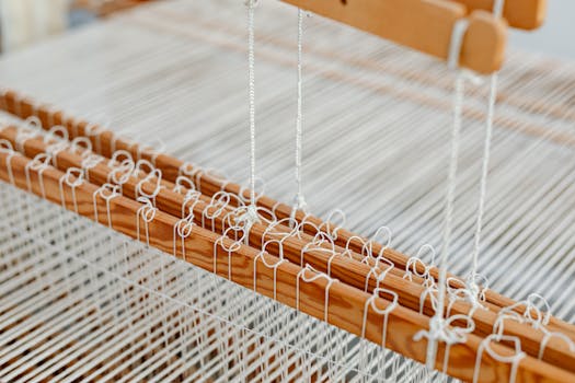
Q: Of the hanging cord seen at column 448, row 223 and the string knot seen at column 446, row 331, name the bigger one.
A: the hanging cord
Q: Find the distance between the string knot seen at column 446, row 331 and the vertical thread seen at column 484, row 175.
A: approximately 90 millimeters
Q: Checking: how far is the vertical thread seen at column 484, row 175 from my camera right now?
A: approximately 702 millimeters
